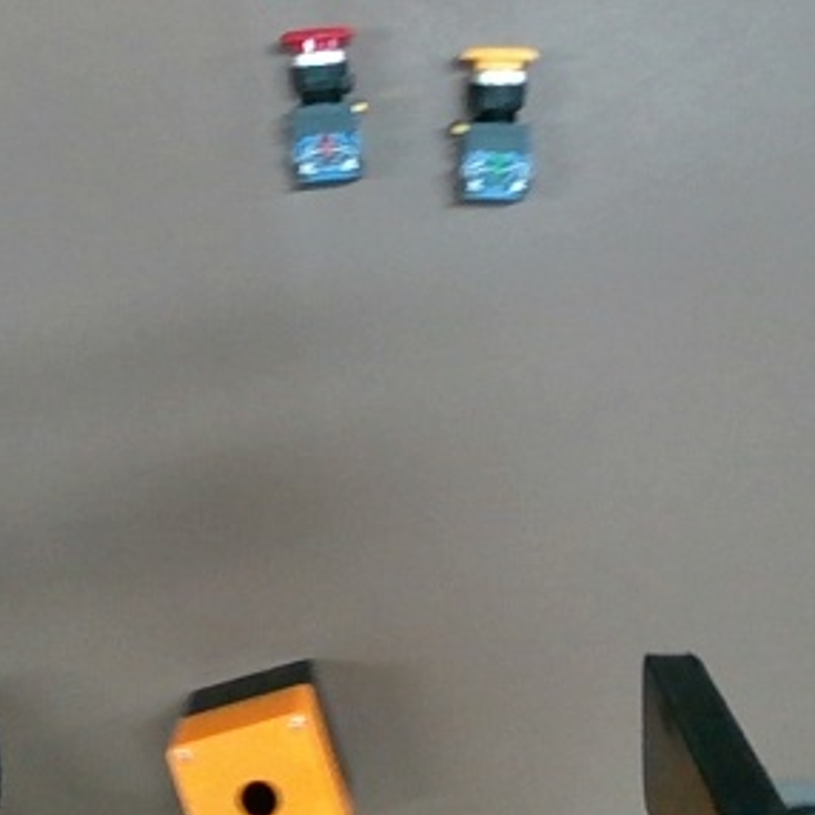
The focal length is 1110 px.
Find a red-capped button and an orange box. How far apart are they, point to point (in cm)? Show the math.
Red-capped button: at (317, 118), depth ≈ 55.3 cm
Orange box: at (263, 770), depth ≈ 55.3 cm
Difference across the image ≈ 32.9 cm
Depth difference = 55.3 - 55.3 = 0.0 cm
Straight-line distance = sqrt(difference across the image^2 + depth difference^2) = sqrt(32.9^2 + 0.0^2) = 32.9 cm
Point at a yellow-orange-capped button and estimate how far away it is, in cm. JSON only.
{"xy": [497, 135], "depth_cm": 56.0}
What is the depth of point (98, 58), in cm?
57.7
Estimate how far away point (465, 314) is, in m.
0.593
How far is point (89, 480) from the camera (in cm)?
60.0
